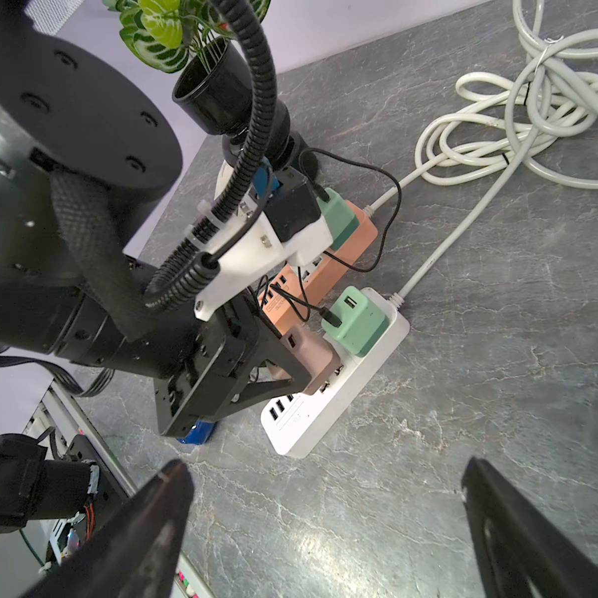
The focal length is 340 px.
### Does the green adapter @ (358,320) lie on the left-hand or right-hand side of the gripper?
right

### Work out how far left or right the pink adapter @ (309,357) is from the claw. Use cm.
left by 1.2

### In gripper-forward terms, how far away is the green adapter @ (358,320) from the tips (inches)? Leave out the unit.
6.2

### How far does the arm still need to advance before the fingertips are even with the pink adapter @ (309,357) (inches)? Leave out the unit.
5.5

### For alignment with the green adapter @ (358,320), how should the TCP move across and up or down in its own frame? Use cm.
right by 2.5; down by 4.6

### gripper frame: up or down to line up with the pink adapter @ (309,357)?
down

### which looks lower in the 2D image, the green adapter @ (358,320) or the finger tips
the finger tips

